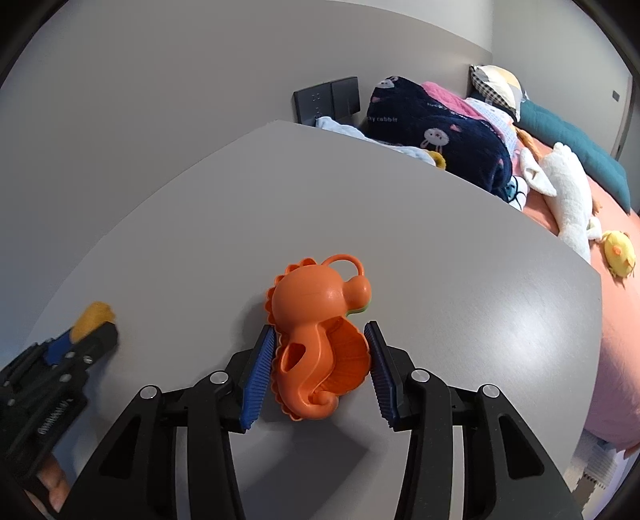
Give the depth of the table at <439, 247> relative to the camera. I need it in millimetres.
I'd say 166 millimetres.
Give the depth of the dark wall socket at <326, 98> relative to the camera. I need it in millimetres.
I'd say 375 millimetres.
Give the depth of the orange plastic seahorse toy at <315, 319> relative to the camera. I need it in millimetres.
I'd say 105 millimetres.
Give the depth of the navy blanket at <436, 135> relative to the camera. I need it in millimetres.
I'd say 336 millimetres.
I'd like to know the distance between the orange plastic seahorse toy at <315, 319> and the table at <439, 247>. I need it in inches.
They're about 5 inches apart.
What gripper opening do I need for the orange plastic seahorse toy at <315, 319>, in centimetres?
The orange plastic seahorse toy at <315, 319>: about 4 centimetres.
